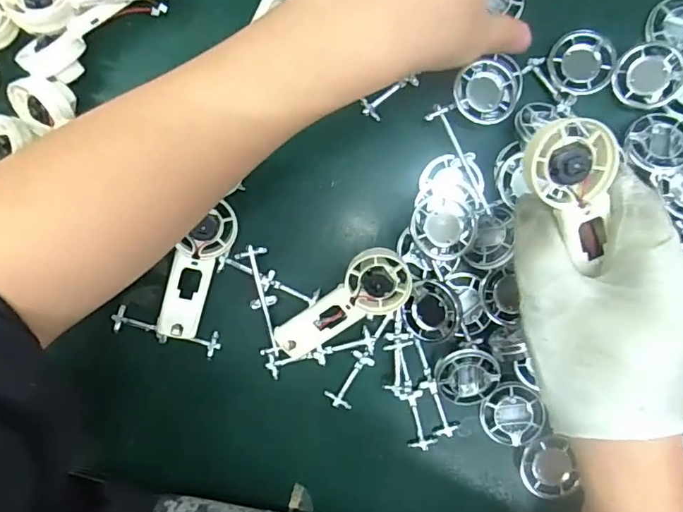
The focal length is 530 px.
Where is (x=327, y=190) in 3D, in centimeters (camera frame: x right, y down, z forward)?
(-0.9, -4.2, 33.9)

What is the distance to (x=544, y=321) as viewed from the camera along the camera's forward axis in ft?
0.767

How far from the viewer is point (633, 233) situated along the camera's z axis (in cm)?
21.9

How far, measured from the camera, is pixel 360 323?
1.093ft

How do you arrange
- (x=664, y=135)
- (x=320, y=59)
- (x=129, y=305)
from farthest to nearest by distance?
(x=129, y=305) > (x=664, y=135) > (x=320, y=59)

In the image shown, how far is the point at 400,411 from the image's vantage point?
13.16 inches

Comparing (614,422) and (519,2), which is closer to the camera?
(614,422)

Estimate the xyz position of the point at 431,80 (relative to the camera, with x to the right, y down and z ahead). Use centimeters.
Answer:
(5.6, -10.9, 32.7)

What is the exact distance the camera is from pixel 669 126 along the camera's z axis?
31.2 centimetres

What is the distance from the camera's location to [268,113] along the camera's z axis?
224mm

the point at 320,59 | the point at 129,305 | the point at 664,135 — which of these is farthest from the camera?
the point at 129,305

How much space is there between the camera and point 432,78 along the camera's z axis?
1.075 feet

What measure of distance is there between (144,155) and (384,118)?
161 mm

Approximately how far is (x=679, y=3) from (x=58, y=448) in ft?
1.592

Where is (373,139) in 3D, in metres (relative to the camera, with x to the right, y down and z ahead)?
(0.020, -0.074, 0.333)

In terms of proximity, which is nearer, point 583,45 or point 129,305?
point 583,45

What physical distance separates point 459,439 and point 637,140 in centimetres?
21.4

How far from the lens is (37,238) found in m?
0.224

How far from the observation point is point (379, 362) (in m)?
0.335

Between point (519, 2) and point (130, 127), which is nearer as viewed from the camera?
point (130, 127)

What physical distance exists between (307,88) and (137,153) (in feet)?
0.251

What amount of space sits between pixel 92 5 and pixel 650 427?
37.1 centimetres

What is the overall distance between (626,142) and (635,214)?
0.117 meters
